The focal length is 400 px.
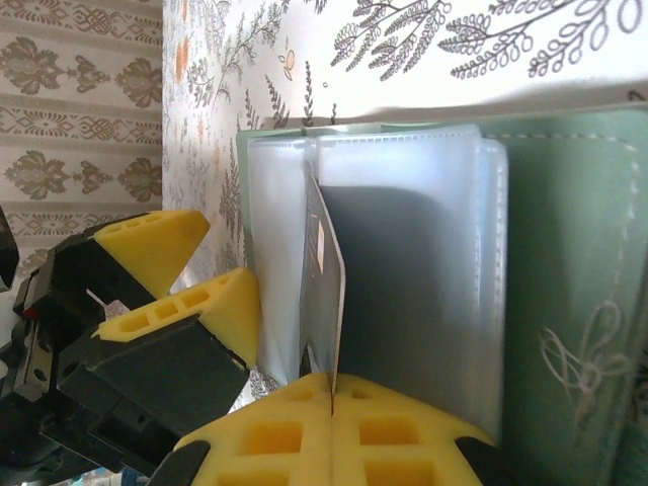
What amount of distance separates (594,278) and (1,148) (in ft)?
2.215

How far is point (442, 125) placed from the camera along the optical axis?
0.251 ft

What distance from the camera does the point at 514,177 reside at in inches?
2.55

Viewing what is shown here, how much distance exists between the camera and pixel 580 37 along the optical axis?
5.9 centimetres

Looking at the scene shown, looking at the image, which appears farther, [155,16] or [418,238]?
[155,16]

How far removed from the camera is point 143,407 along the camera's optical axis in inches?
5.40

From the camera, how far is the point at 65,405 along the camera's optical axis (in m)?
0.152

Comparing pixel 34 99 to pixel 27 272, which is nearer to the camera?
pixel 34 99

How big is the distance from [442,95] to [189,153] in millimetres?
312

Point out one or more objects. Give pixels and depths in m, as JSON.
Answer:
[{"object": "card holder", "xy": [567, 253], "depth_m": 0.058}, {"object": "black credit card", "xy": [326, 274], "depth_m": 0.098}]

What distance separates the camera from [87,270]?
0.738 ft

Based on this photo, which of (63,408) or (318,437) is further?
(63,408)

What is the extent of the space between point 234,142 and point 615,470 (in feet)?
0.703

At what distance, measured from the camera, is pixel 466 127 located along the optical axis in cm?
7.0

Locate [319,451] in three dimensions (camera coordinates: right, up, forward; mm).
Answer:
(-1, -32, 60)

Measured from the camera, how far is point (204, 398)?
14.9 centimetres

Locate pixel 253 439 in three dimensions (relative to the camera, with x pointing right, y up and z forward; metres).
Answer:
(-0.013, -0.035, 0.070)

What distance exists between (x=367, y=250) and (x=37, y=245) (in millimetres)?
639
